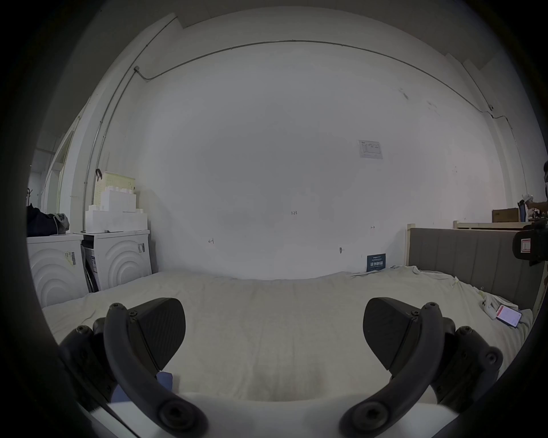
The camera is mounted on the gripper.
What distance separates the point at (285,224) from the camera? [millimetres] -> 1158 mm.
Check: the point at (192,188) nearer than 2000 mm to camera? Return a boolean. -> True
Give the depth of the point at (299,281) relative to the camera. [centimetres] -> 100.5 cm.
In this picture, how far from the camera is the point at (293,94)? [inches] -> 45.8 in.
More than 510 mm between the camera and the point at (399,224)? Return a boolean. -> True
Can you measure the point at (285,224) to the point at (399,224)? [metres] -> 0.949 m.
